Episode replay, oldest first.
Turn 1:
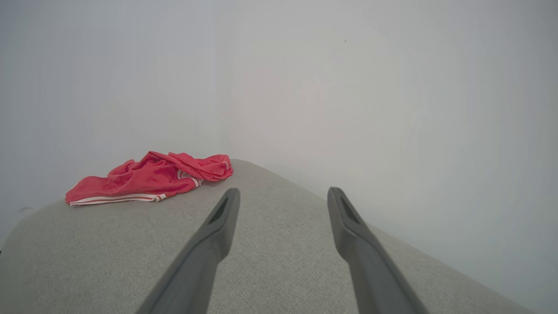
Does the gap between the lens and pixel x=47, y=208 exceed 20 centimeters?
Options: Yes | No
Yes
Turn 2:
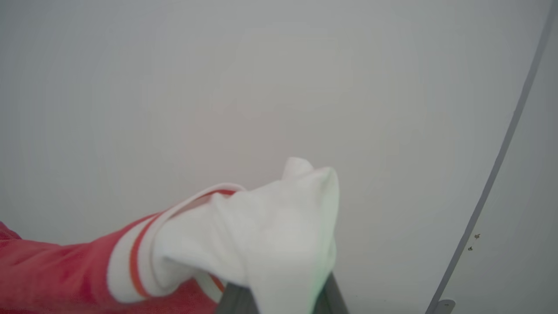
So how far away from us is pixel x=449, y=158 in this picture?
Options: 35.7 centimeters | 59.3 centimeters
35.7 centimeters
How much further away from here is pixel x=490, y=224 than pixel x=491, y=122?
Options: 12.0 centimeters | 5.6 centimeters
12.0 centimeters
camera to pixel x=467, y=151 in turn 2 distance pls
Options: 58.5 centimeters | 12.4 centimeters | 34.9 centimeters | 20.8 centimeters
34.9 centimeters
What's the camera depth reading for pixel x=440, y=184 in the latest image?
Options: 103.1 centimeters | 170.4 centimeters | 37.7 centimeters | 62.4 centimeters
37.7 centimeters
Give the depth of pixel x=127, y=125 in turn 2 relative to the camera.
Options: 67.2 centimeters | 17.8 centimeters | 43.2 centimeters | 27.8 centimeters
43.2 centimeters
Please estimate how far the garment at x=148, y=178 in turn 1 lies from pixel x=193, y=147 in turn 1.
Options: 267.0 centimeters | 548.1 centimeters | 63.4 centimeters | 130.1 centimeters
63.4 centimeters
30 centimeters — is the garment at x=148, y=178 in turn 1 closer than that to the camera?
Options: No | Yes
No
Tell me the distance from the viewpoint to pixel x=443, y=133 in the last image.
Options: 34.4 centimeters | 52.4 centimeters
34.4 centimeters
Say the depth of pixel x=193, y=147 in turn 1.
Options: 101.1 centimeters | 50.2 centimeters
101.1 centimeters
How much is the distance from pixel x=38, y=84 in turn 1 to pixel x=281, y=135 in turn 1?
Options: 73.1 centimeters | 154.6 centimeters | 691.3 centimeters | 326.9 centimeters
73.1 centimeters
